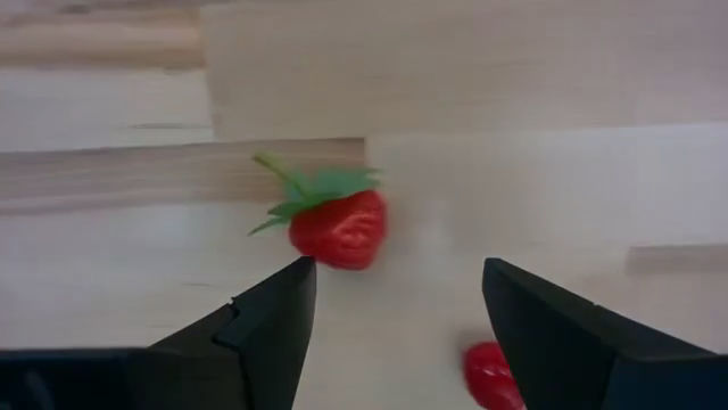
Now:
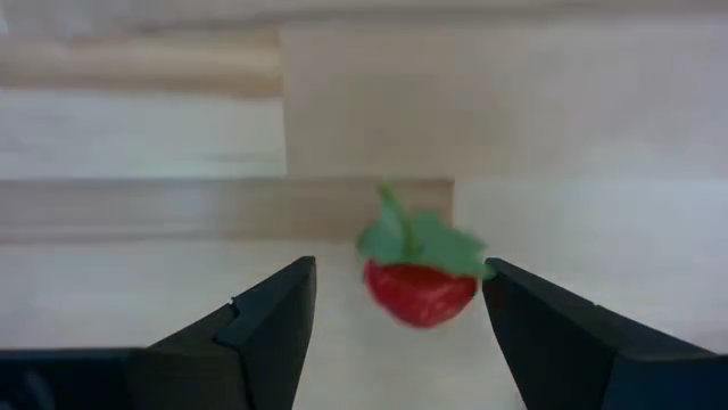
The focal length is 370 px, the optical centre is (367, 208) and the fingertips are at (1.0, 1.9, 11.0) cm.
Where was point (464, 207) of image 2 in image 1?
[379, 161]
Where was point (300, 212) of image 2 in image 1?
[229, 175]
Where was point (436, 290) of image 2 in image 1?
[342, 223]
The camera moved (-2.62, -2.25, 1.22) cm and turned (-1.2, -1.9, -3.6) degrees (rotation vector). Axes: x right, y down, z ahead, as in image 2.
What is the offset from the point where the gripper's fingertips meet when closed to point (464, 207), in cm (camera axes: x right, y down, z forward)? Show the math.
Match in image 1: (379, 161)
Lens distortion: small
With the camera's turn undone = (379, 161) rotated by (1.2, 1.9, 3.6) degrees = (395, 154)
Disparity in x = 395 - 464 = -69 px
Pixels from centre = 395 - 367 = 28 px
Depth = (focal length * move right - pixels from centre * move ahead) / disparity = (370 * (-2.62) - 28 * 1.22) / (-69) = (-969.4 - 34.16) / (-69) = -1003.56 / (-69) = 14.5 cm
Right of the camera = (x - centre x) * depth / focal length = (464 - 367) * 14.5 / 370 = 3.8 cm
Down from the camera = (y - centre y) * depth / focal length = (207 - 208) * 14.5 / 370 = 0.0 cm
Offset = (right, down, depth) - fingertips = (3.8, 0.0, 14.5) - (1.0, 1.9, 11.0) = (2.8, -1.9, 3.5) cm
Is that point where the fingertips would close? no
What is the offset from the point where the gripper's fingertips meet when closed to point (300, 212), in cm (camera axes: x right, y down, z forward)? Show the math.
Match in image 1: (229, 175)
Lens distortion: small
With the camera's turn undone = (229, 175) rotated by (1.2, 1.9, 3.6) degrees = (245, 159)
Disparity in x = 245 - 300 = -55 px
Pixels from centre = 245 - 367 = -122 px
Depth = (focal length * move right - pixels from centre * move ahead) / disparity = (370 * (-2.62) - (-122) * 1.22) / (-55) = (-969.4 - (-148.84)) / (-55) = -820.56 / (-55) = 14.9 cm
Right of the camera = (x - centre x) * depth / focal length = (300 - 367) * 14.9 / 370 = -2.7 cm
Down from the camera = (y - centre y) * depth / focal length = (212 - 208) * 14.9 / 370 = 0.2 cm
Offset = (right, down, depth) - fingertips = (-2.7, 0.2, 14.9) - (1.0, 1.9, 11.0) = (-3.7, -1.7, 3.9) cm
Is that point where the fingertips would close? no
